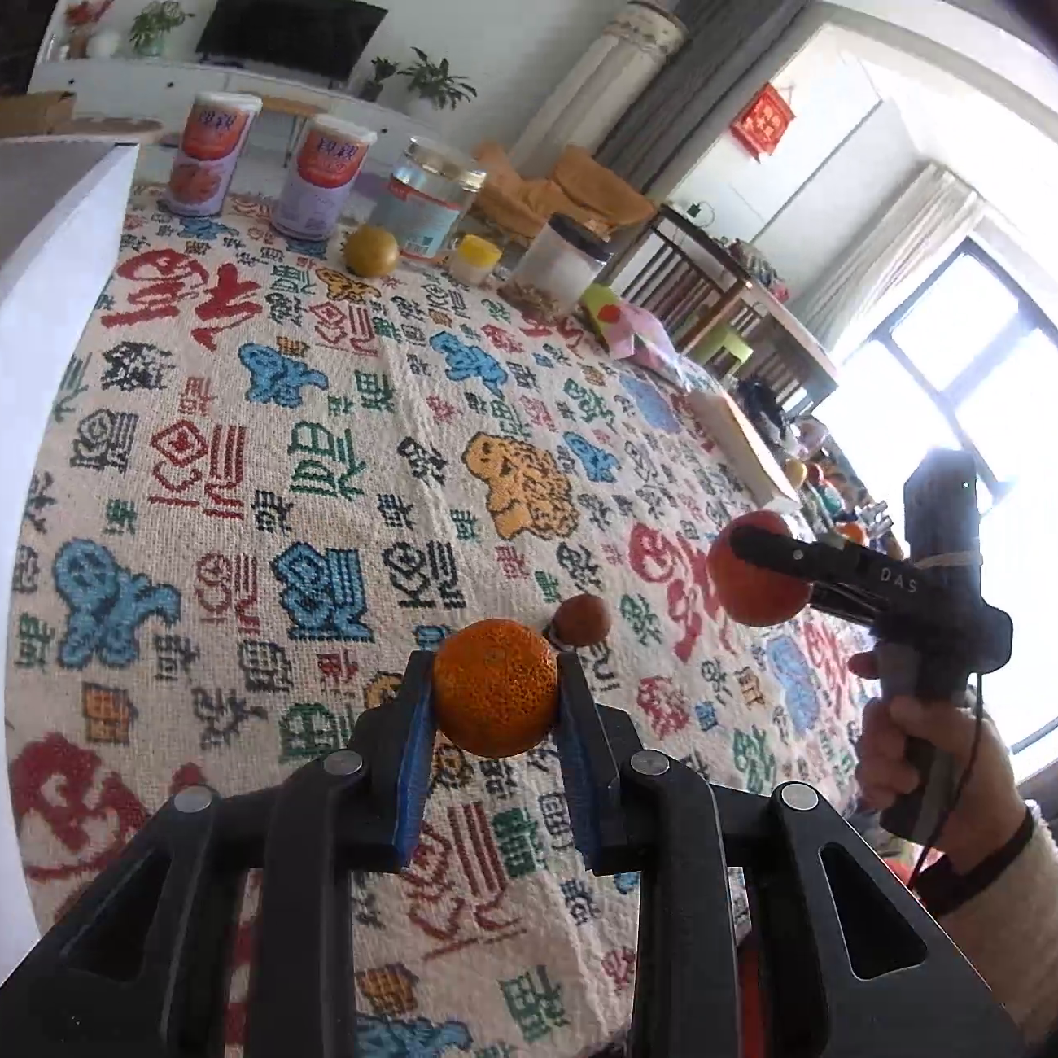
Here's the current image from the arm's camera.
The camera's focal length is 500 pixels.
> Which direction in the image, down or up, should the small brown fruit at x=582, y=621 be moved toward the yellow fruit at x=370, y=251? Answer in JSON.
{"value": "up"}
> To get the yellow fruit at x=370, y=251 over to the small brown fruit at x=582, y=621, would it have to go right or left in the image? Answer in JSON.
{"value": "right"}
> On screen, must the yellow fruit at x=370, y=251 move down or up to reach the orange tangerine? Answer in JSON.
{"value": "down"}
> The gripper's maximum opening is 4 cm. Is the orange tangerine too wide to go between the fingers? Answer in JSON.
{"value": false}
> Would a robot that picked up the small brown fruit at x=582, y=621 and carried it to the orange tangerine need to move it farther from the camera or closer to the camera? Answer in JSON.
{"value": "closer"}
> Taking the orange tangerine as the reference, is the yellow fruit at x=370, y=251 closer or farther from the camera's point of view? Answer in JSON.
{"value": "farther"}
